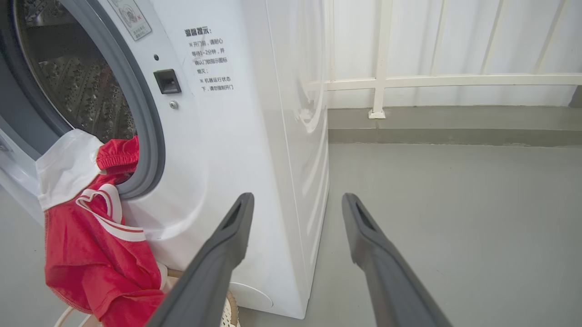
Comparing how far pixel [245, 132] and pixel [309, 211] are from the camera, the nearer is pixel [245, 132].
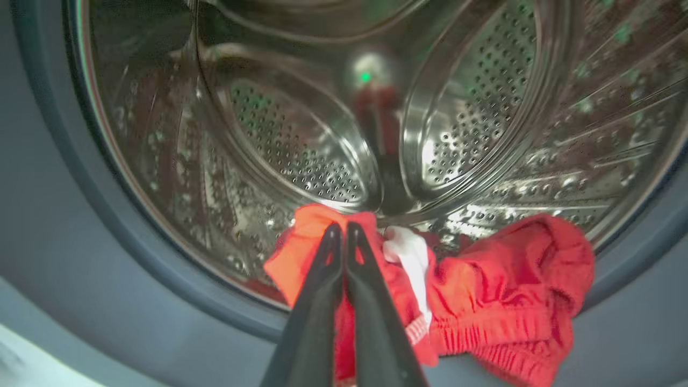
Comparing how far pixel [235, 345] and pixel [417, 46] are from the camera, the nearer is pixel [235, 345].
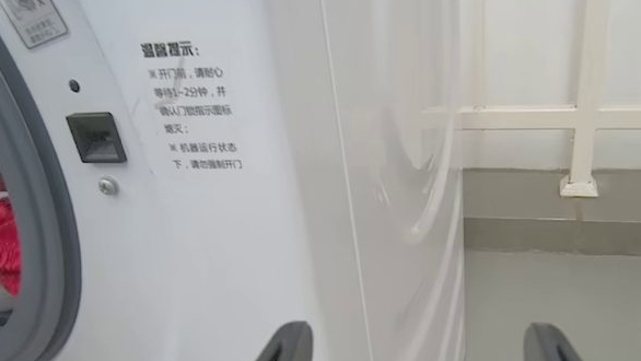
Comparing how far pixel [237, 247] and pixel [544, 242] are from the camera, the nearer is pixel [237, 247].
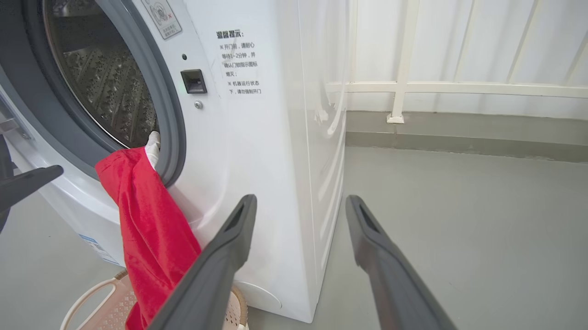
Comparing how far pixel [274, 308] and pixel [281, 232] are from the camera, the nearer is pixel [281, 232].
